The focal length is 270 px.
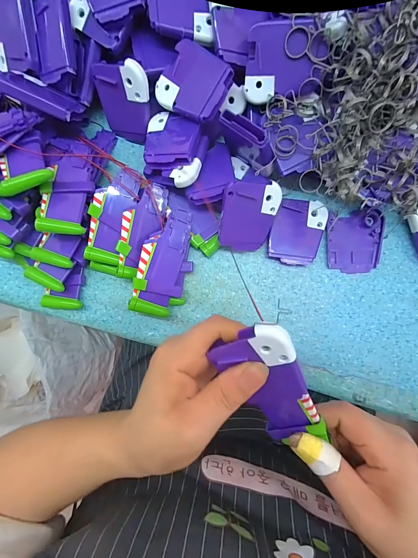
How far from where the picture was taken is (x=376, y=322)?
254 millimetres

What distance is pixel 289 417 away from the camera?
0.635ft

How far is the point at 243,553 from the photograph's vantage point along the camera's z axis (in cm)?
17.1

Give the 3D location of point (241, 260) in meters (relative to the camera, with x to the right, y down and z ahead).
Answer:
(0.033, -0.019, 0.266)

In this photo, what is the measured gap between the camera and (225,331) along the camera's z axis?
0.558ft

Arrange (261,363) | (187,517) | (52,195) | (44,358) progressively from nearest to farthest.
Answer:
(261,363), (187,517), (52,195), (44,358)

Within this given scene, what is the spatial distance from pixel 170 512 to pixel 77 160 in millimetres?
300

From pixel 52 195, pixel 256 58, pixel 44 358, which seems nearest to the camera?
pixel 256 58

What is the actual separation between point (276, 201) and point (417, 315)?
171 millimetres

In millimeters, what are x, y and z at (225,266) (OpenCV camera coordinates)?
(16, -13, 266)

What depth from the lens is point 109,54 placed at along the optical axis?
0.238 m

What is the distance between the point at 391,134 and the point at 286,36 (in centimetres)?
11.2

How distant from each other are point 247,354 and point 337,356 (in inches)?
5.55

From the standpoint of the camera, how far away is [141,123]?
9.89 inches

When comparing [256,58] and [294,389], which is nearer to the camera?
[294,389]

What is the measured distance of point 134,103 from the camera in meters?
0.243

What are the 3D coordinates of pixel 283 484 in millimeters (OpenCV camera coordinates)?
(70, 191, 248)

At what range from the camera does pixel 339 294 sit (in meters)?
0.259

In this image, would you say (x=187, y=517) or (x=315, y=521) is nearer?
(x=187, y=517)

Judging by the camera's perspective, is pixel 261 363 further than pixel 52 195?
No

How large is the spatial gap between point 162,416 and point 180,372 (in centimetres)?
2.7

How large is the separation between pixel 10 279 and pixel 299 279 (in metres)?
0.292

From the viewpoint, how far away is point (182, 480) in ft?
0.778
